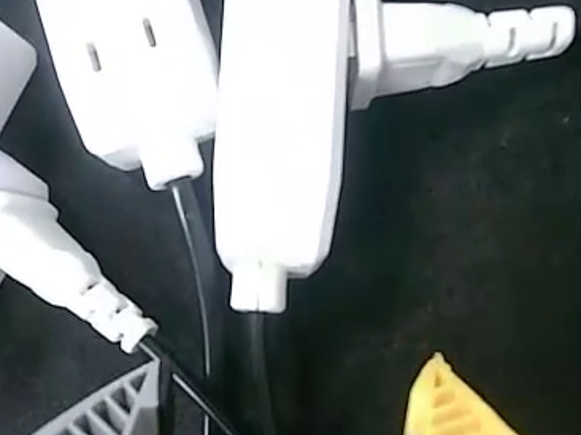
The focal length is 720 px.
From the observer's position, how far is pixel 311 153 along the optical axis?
0.12m

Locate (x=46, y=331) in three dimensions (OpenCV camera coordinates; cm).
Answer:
(-5.3, 2.5, 15.1)

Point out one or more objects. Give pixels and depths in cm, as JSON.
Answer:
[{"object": "white plug", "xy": [457, 27], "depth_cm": 12.5}]

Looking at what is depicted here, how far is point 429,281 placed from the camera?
5.45 inches

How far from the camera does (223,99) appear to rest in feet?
0.40

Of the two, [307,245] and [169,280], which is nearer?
[307,245]

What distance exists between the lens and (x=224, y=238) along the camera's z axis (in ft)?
0.40

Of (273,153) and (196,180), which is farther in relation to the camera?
(196,180)

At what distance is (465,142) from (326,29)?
39mm

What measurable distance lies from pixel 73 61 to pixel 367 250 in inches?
2.69

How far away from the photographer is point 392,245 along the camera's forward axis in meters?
0.14

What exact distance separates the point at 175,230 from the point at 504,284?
6.5 cm

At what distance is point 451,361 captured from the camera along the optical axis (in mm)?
135

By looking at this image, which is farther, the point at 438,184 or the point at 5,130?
the point at 5,130

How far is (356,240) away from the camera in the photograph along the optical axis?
0.467 ft

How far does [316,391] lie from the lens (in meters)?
0.14

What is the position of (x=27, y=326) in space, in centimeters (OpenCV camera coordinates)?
(-5.7, 2.4, 15.2)
